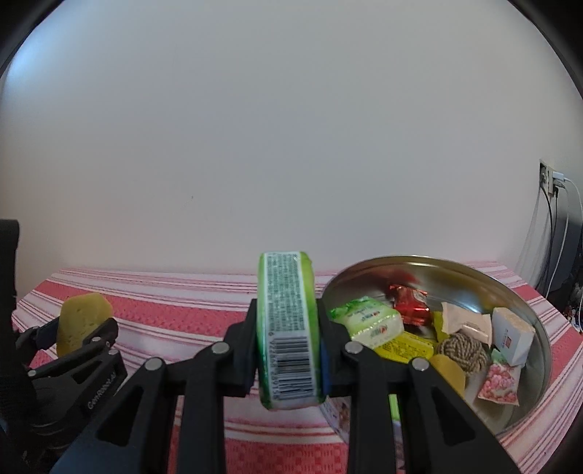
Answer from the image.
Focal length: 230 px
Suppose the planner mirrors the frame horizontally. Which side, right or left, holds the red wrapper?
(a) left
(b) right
(a) left

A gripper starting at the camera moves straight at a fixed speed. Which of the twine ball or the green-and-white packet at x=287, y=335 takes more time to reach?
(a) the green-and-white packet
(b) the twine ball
(b) the twine ball

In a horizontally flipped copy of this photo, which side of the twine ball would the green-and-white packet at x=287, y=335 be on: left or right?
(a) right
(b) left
(a) right

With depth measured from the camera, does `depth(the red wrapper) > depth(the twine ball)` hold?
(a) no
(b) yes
(b) yes

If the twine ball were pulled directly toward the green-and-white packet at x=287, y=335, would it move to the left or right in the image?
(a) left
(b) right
(a) left

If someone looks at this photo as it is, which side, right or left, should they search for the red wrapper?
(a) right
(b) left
(a) right

